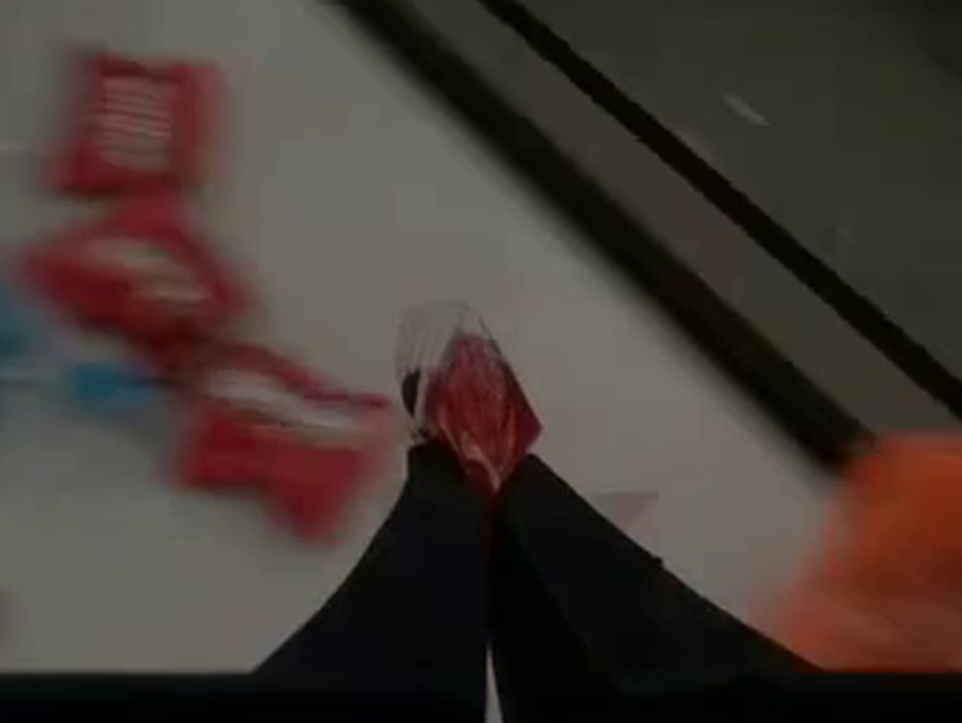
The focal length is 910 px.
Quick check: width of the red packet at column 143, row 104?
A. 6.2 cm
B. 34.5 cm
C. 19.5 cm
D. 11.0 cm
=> A
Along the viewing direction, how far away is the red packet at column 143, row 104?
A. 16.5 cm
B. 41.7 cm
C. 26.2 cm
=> B
